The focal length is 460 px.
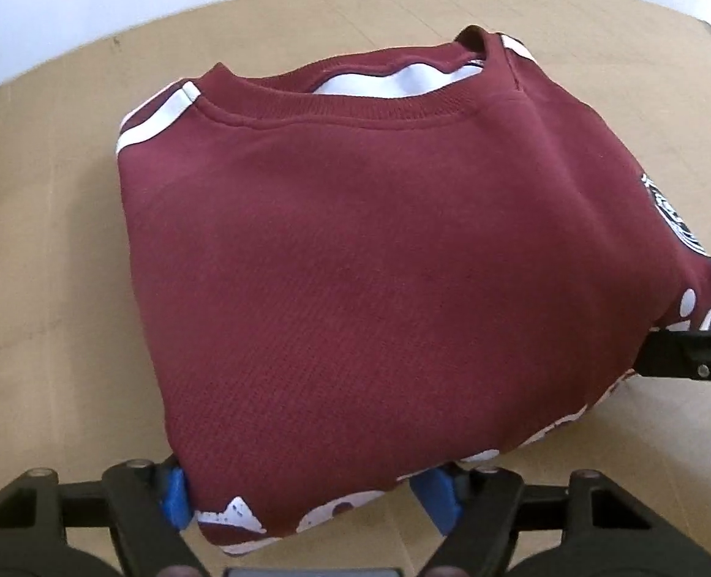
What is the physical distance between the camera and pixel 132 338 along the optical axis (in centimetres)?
19.4

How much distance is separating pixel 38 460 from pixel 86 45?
0.402 meters

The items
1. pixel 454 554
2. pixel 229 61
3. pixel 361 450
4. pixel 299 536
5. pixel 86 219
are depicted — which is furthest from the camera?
pixel 229 61

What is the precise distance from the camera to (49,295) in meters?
0.205

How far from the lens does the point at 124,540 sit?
61mm

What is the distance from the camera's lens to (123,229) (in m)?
0.227

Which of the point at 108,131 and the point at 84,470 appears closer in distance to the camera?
the point at 84,470

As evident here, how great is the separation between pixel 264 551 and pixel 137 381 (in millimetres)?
93

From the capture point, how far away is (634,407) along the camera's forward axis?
18.3 cm

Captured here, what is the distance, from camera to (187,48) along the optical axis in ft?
1.086

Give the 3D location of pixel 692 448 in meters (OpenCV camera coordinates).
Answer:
(0.170, 0.074, 0.171)

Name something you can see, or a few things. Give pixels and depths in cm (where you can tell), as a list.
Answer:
- folded maroon sweatshirt [378, 267]
- tan table [10, 328]: 19.3 cm

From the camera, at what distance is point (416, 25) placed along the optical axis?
1.159ft

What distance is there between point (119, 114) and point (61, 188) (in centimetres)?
7.5

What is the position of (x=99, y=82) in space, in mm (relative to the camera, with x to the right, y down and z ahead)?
(-208, -178, 311)

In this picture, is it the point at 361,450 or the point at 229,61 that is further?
the point at 229,61

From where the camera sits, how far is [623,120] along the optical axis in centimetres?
30.2

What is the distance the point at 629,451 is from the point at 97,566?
0.207 meters
